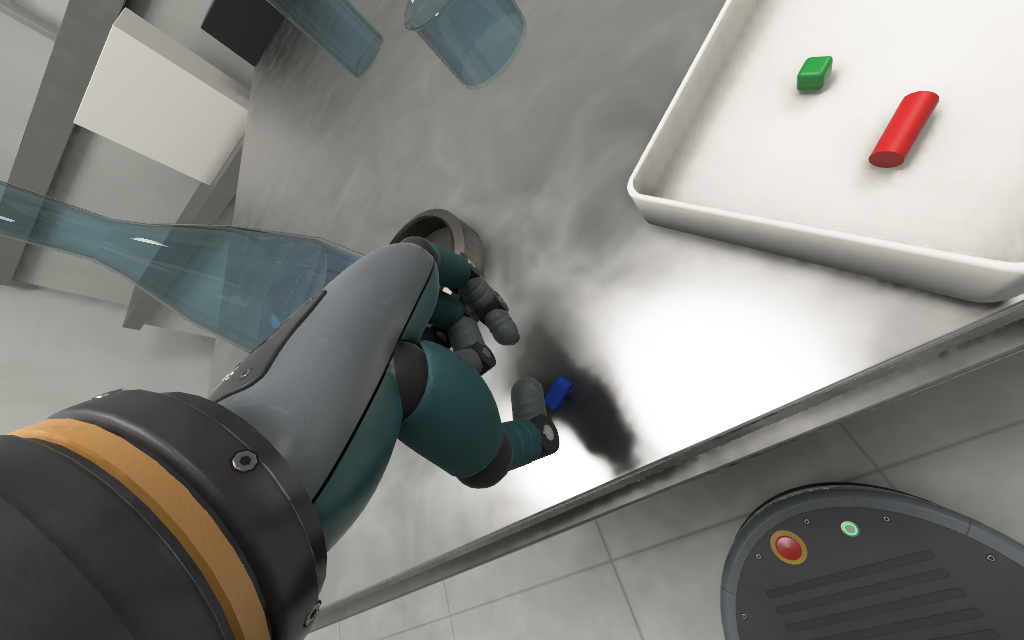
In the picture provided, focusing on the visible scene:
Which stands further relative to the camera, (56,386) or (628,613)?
(56,386)

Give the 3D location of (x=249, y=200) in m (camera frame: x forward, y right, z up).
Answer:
(0.688, -0.499, 0.227)

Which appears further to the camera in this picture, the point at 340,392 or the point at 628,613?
the point at 628,613

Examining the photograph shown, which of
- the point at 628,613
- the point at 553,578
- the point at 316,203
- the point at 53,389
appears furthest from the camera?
the point at 53,389

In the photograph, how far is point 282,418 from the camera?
0.070 meters

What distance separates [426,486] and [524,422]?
123 mm

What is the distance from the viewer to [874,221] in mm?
136

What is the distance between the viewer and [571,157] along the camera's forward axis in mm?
238

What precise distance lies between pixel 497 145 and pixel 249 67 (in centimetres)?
159.8

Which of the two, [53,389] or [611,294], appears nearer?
[611,294]

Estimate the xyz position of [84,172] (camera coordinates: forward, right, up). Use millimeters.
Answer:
(1412, -1669, 576)

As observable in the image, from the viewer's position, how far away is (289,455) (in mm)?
66

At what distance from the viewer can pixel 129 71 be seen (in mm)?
1041

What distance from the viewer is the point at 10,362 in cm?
154.1

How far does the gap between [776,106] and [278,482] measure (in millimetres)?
232

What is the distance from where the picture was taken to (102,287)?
71.39 inches

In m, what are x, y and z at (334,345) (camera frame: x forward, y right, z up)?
(0.084, -0.041, -0.006)

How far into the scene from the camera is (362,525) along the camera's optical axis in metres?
0.257

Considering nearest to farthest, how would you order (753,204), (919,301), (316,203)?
(919,301)
(753,204)
(316,203)

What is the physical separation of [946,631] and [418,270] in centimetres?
81.5

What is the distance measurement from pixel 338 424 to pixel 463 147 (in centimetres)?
29.7

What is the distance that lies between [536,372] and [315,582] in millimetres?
154

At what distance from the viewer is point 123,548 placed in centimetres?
4.3
